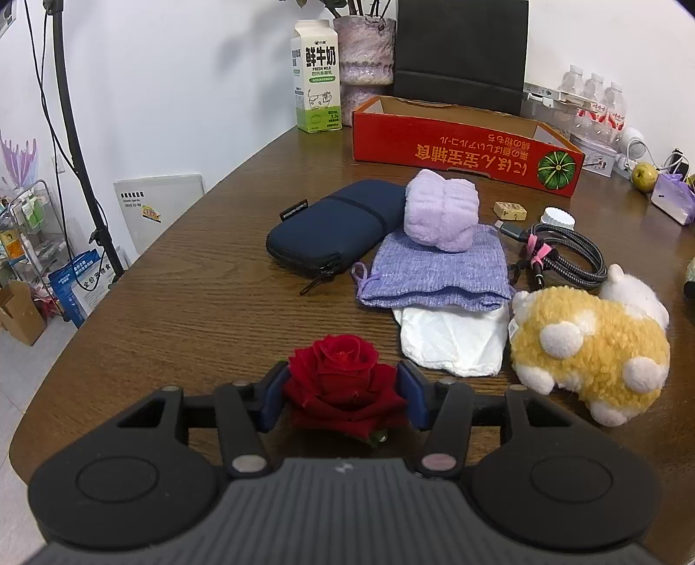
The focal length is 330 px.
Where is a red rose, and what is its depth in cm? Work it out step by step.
Pixel: (339, 389)
Opposite edges: (294, 405), (396, 371)
Size in the image = sqrt((396 - 294)^2 + (405 - 371)^2) = 108 px
Actual size ≈ 4.5 cm
Depth = focal length * actual size / size in the image = 330 * 4.5 / 108 = 13.8 cm
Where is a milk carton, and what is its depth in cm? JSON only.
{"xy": [315, 42], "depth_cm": 45.3}
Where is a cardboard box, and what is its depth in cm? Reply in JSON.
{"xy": [495, 146], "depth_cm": 35.5}
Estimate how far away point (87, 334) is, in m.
0.186
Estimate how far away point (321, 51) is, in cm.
46.9
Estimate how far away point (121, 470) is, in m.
0.047
